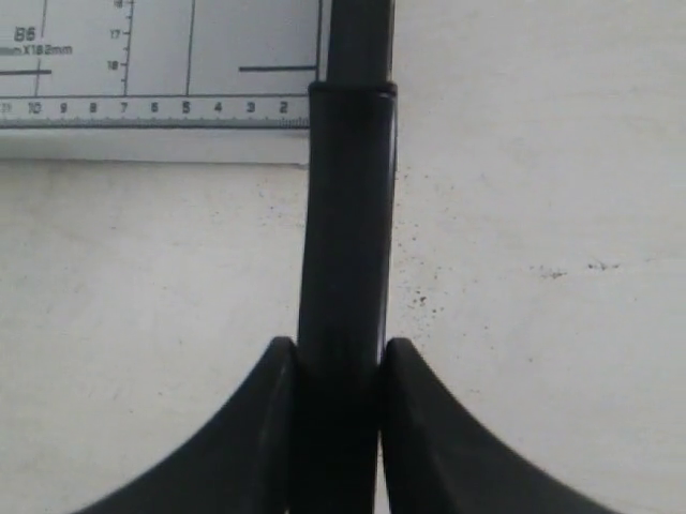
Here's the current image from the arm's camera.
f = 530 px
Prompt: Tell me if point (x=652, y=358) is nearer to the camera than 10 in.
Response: Yes

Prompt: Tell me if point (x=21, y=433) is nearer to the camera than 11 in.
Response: Yes

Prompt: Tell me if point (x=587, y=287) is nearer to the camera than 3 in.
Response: No

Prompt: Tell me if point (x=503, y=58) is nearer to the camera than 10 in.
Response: Yes

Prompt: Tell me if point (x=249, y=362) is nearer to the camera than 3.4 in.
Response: No

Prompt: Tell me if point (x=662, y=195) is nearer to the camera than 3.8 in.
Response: No

